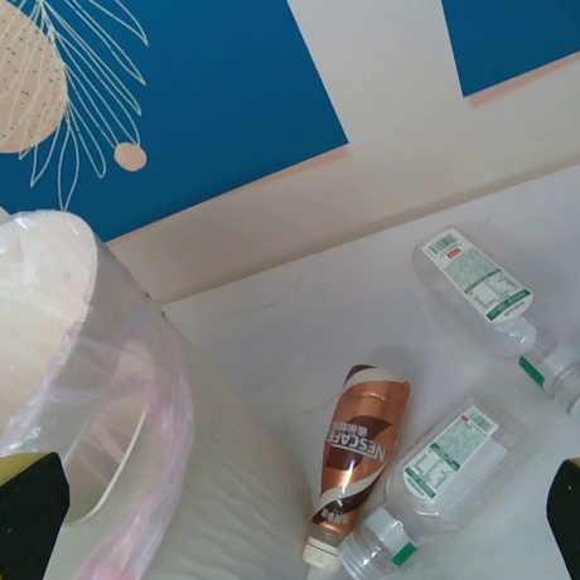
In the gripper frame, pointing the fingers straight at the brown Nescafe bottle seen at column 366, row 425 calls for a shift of 50 millimetres right and 197 millimetres down.
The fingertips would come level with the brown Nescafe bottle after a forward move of 246 millimetres.
